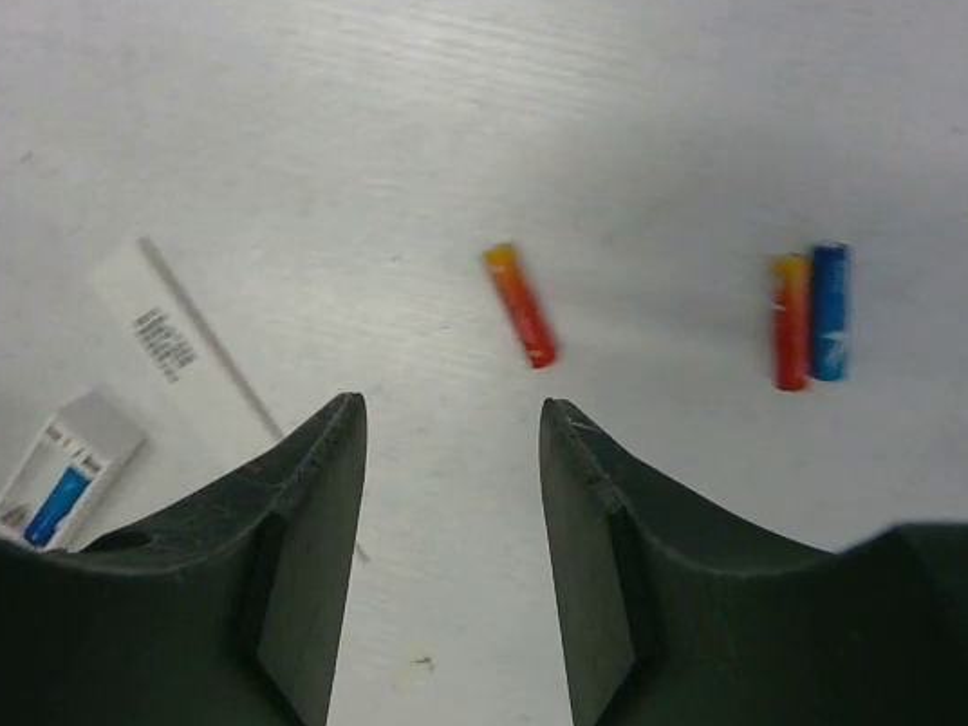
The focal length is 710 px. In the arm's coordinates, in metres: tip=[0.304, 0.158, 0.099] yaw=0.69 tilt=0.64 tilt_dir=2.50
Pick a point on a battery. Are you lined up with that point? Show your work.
Battery: pixel (831, 255)
Spot straight below the gripper: (501, 311)
Offset right in the picture ≈ 0.099 m
Offset up in the picture ≈ 0.023 m
Picture right, in the arm's axes = (cos(yaw), sin(yaw)) = (cos(0.69), sin(0.69)) = (0.771, 0.637)
Picture up, in the arm's axes = (-sin(yaw), cos(yaw)) = (-0.637, 0.771)
Move = offset right * picture right + offset up * picture up = 0.099 * (0.771, 0.637) + 0.023 * (-0.637, 0.771) = (0.062, 0.081) m
Goal = tip + move = (0.304, 0.158) + (0.062, 0.081) = (0.366, 0.239) m
Length of the move = sqrt(0.062^2 + 0.081^2) = 0.102 m
Lined up (within 0.02 m)? 0.102 >= 0.02, so no
